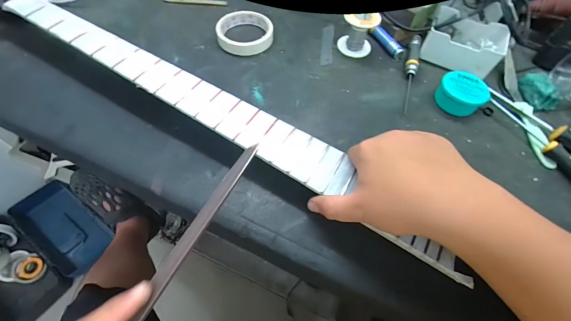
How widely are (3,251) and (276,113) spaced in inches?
45.78

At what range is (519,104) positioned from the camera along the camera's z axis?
0.413 m

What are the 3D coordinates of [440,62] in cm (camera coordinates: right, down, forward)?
(24.6, -15.5, 44.6)

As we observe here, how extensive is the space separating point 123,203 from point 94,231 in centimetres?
33.4

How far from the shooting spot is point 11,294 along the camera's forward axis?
0.907m

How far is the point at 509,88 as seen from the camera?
42.9cm

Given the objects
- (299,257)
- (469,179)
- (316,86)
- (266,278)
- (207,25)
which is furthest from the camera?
(266,278)

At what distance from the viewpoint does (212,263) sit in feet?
3.218

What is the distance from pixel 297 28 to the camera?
490 mm

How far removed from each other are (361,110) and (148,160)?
0.947 ft

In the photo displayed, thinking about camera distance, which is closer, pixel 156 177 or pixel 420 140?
pixel 420 140

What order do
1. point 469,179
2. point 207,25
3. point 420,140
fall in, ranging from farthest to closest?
point 207,25
point 420,140
point 469,179

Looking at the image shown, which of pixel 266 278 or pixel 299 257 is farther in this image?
pixel 266 278

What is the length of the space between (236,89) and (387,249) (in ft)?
0.927

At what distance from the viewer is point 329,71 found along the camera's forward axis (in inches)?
17.12

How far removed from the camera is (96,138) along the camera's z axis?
36.5cm

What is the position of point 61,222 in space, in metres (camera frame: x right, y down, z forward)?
(-0.802, 0.221, 1.008)

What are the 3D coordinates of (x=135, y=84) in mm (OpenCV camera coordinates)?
(-187, -95, 350)

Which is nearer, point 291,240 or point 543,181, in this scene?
point 291,240

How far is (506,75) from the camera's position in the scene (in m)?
0.438

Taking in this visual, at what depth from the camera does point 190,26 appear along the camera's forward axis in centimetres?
47.5

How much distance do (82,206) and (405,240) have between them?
116.0 centimetres

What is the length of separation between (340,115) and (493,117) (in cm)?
22.0
